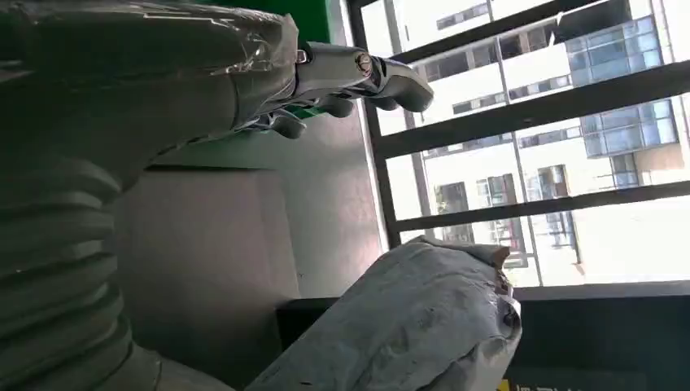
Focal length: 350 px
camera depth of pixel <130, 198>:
24 centimetres
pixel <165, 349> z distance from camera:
24 centimetres
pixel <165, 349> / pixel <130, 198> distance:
11 centimetres
